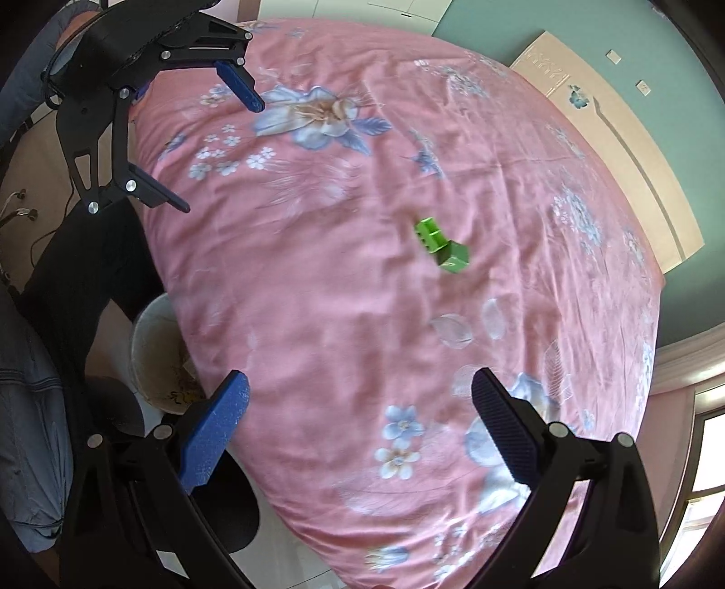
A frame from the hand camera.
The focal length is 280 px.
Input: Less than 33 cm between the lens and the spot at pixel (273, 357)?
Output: yes
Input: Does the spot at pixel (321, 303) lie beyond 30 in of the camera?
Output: no
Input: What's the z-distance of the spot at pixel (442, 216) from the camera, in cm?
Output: 39.4 cm
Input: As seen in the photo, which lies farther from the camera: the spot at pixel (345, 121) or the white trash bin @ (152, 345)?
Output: the white trash bin @ (152, 345)
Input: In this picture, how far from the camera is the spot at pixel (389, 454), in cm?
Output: 24.9 cm
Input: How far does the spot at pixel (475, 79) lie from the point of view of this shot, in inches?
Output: 31.0 in
